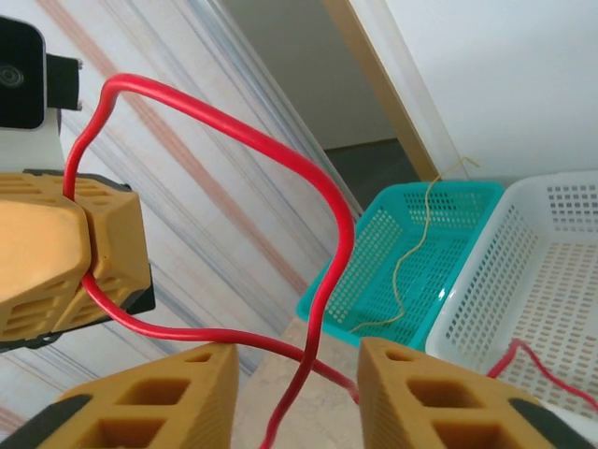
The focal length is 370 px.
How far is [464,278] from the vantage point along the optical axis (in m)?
0.51

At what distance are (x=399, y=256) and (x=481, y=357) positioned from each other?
11.70 inches

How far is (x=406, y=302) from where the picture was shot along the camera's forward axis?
67.3cm

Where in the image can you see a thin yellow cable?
(411, 251)

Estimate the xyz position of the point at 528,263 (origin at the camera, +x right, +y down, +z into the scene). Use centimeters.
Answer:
(36.1, 6.4, 57.0)

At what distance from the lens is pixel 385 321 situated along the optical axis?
66.8 cm

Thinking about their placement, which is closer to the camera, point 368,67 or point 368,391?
point 368,391

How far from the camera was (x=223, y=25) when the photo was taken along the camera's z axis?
0.75 m

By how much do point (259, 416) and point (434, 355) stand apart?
0.39 m

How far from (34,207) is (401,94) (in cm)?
73.1

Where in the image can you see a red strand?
(513, 352)

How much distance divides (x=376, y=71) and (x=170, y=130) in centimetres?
42.0

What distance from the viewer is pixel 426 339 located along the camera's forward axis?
1.578 ft

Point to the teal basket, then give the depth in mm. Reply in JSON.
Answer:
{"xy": [369, 270], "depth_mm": 763}

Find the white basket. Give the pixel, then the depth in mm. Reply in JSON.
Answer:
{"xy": [551, 270], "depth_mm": 549}

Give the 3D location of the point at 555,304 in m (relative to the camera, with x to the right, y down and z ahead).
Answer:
(0.362, 0.115, 0.511)

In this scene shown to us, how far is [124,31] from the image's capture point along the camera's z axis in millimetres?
668

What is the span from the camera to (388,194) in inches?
30.75

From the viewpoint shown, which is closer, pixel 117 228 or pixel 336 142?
pixel 117 228

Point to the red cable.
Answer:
(341, 224)

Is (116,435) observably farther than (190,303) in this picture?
No

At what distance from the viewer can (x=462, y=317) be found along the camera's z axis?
0.50 meters
